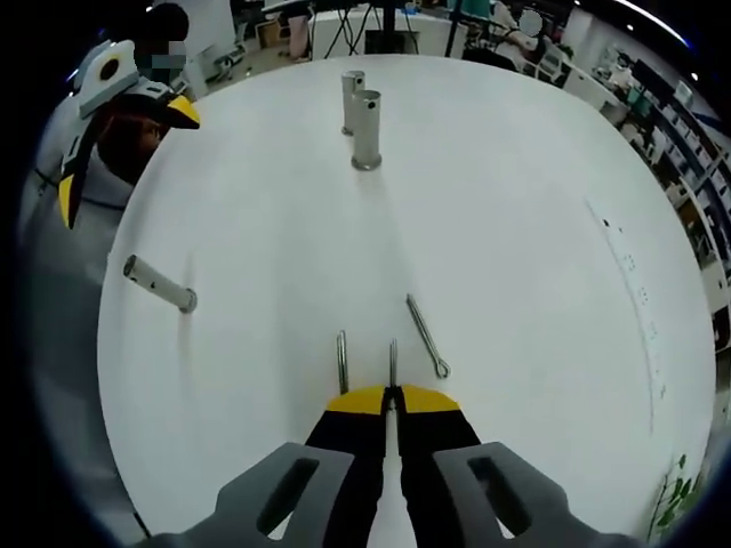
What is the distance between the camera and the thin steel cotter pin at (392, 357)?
Approx. 0.128 metres.

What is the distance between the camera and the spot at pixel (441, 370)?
Approx. 0.125 metres.

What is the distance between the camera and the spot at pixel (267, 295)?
Approx. 0.139 metres.

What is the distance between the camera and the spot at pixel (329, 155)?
Approx. 0.190 metres.

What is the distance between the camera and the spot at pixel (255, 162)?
Approx. 0.188 metres.

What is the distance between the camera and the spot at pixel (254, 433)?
Approx. 0.106 metres.

